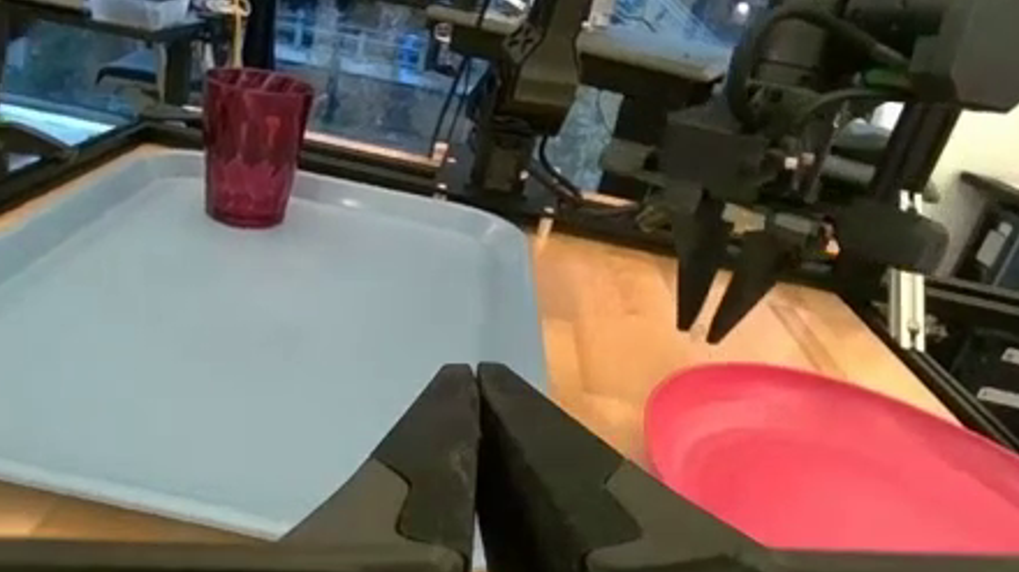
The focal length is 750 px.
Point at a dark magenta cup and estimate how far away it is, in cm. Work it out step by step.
Position in the image: (258, 100)
Endpoints: (259, 70), (259, 225)
Span in pixels = 225 - 70 = 155 px
Physical span ≈ 13.0 cm
Distance from the camera = focal length · physical span / span in pixels = 750 · 13.0 / 155 = 62.9 cm
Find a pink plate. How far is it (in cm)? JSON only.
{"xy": [827, 468], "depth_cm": 45.0}
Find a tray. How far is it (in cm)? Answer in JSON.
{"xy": [158, 362], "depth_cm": 42.6}
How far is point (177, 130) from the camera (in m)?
0.783
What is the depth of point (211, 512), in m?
0.299
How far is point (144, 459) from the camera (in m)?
0.351
